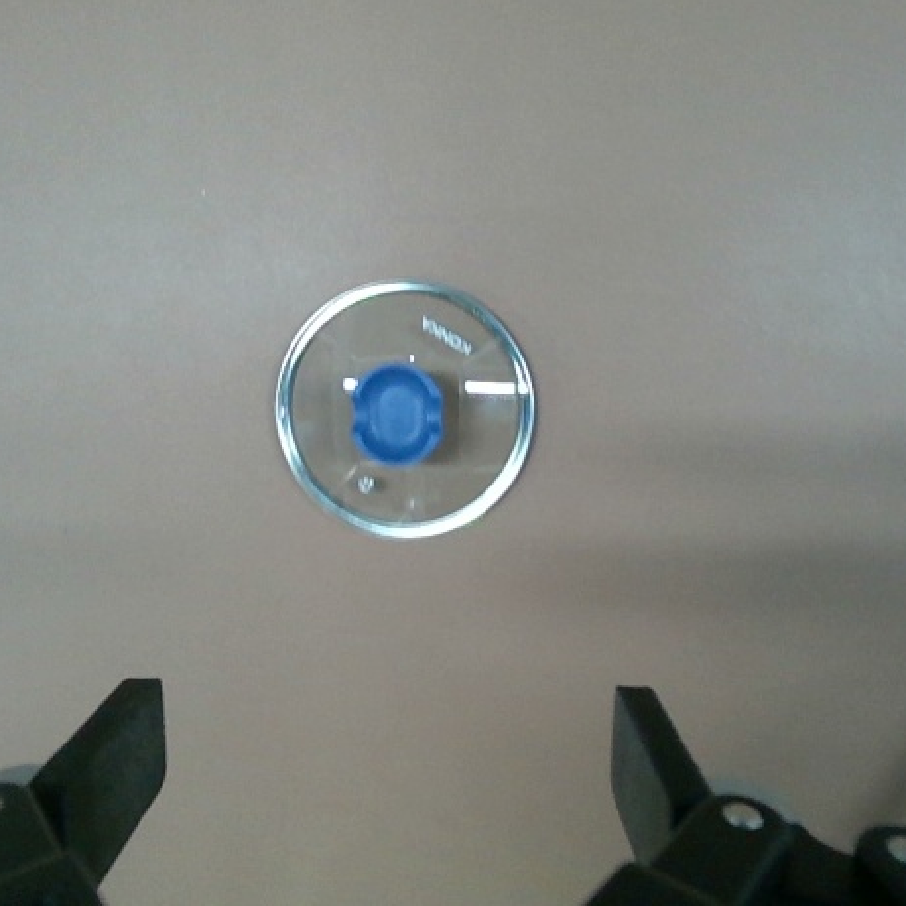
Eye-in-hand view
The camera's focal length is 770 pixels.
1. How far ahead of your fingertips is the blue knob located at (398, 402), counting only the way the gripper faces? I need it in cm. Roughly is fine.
31 centimetres
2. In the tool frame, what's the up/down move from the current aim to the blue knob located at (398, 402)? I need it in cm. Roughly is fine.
6 centimetres up
